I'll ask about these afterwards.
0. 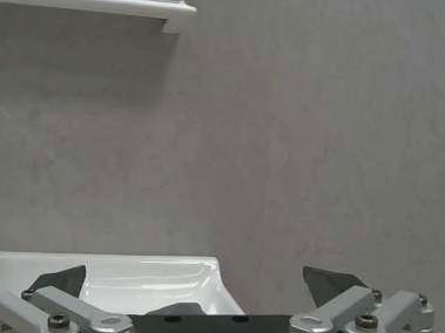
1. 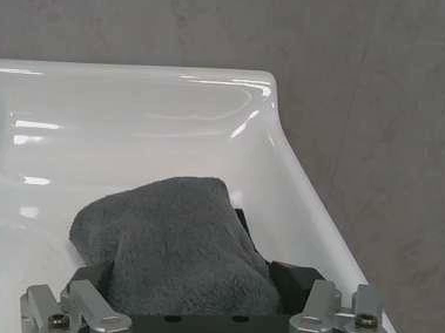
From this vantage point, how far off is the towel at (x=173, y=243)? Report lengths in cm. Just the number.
20.5

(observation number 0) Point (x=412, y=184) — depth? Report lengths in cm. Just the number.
84.8

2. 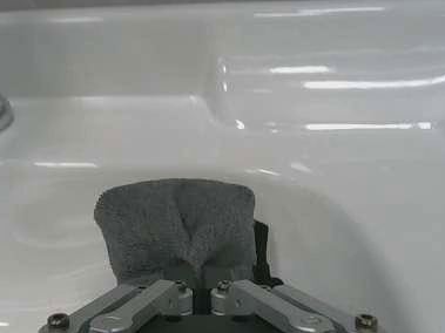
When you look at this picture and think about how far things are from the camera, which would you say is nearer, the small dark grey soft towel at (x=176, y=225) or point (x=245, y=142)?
small dark grey soft towel at (x=176, y=225)

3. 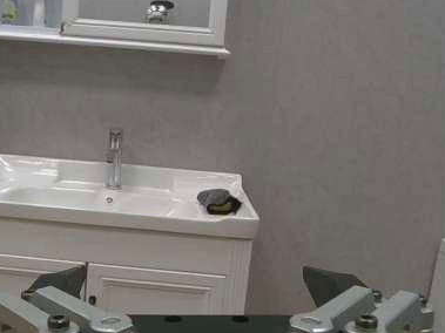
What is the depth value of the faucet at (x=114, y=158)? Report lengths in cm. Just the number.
136.1

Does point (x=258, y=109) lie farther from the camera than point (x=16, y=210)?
Yes

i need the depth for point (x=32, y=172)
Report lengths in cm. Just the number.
138.7

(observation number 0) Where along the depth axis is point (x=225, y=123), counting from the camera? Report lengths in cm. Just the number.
75.2

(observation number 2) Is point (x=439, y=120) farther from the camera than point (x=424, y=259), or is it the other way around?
point (x=439, y=120)

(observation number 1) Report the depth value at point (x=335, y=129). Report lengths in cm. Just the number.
42.4

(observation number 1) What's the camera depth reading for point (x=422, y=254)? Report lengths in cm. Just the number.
50.8

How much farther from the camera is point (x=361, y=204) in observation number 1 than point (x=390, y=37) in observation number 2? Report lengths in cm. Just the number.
12.0

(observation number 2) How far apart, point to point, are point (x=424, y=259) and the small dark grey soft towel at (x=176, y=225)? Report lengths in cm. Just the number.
11.9

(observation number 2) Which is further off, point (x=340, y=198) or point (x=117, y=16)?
point (x=117, y=16)

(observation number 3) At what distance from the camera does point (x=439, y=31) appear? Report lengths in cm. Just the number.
146.1

